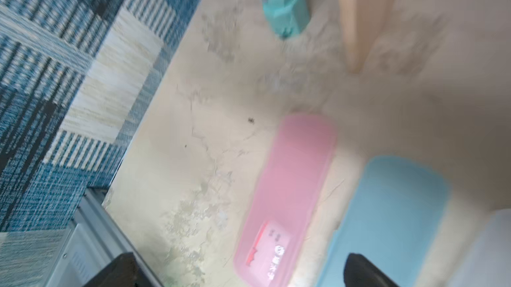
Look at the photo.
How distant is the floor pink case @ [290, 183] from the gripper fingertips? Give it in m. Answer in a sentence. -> The floor pink case @ [290, 183] lies roughly 0.21 metres from the fingertips.
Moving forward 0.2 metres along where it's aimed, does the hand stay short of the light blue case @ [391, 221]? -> no
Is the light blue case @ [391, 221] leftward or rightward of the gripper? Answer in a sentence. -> Measured against the claw, the light blue case @ [391, 221] lies right.
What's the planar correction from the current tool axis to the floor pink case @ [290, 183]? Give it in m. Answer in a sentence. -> To line the gripper up with the floor pink case @ [290, 183] in its own frame, it should move 0.07 metres right and 0.09 metres down.
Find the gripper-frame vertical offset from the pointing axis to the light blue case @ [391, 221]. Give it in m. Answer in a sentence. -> The up/down move of the end effector in its own frame that lines it up with the light blue case @ [391, 221] is 0.09 metres down.
